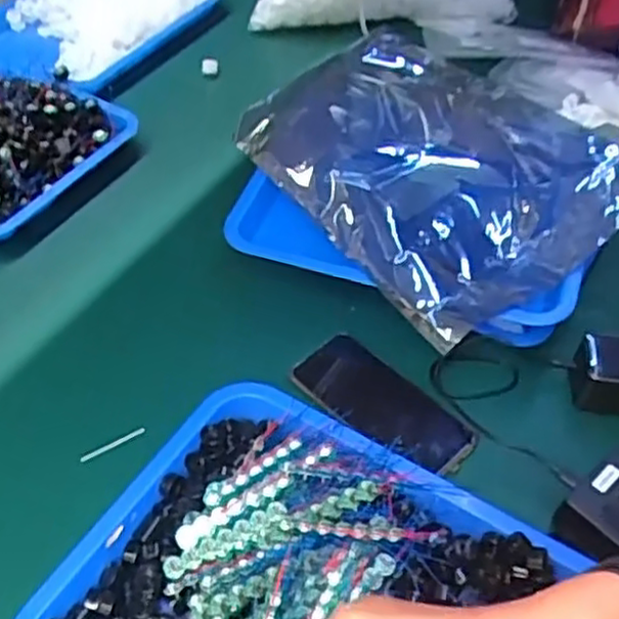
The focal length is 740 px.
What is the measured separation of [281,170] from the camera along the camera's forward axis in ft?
2.436

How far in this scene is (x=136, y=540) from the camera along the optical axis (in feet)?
1.833

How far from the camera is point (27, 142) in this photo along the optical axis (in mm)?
797

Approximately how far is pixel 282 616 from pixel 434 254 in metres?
0.339

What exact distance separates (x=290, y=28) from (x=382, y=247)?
17.76 inches

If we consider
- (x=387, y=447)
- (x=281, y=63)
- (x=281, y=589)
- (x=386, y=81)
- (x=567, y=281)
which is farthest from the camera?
(x=281, y=63)

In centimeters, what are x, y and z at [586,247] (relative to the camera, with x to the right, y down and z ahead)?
(24.2, -5.4, 67.0)

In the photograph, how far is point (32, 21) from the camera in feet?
3.284

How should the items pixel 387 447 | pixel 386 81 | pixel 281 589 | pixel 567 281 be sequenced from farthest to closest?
pixel 386 81 > pixel 567 281 > pixel 387 447 > pixel 281 589

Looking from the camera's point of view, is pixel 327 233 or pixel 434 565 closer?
pixel 434 565

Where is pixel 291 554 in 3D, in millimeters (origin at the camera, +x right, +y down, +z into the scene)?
(-13, 176, 529)

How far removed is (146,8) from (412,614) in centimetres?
98.6

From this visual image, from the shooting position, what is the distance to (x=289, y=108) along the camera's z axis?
784 millimetres

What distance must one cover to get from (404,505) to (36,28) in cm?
82.1

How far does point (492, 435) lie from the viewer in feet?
2.111

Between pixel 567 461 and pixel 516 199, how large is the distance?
0.794 ft

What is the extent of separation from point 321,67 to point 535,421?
1.324ft

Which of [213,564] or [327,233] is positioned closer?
[213,564]

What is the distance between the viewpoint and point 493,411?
673 mm

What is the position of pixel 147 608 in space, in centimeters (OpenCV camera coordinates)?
(-11.7, 21.7, 52.5)

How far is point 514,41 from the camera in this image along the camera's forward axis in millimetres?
944

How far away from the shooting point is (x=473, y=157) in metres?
0.729
